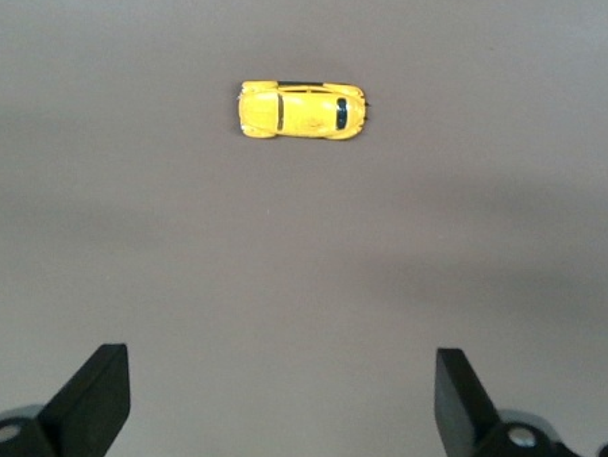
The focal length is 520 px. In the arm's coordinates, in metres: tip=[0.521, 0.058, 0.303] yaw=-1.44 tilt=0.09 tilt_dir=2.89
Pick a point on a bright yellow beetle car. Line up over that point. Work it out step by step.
Bright yellow beetle car: pixel (295, 108)
Going straight down, the gripper lands at: (317, 165)
Gap right in the picture: about -0.015 m
Gap up in the picture: about 0.054 m
Picture right, in the arm's axes = (cos(yaw), sin(yaw)) = (cos(-1.44), sin(-1.44)) = (0.130, -0.991)
Picture up, in the arm's axes = (-sin(yaw), cos(yaw)) = (0.991, 0.130)
Move = gap right * picture right + gap up * picture up = -0.015 * (0.130, -0.991) + 0.054 * (0.991, 0.130) = (0.052, 0.022) m
Goal = tip + move = (0.521, 0.058) + (0.052, 0.022) = (0.573, 0.080) m
Length of the move = sqrt(0.052^2 + 0.022^2) = 0.056 m
Lined up to begin with (within 0.02 m)? 0.056 >= 0.02, so no
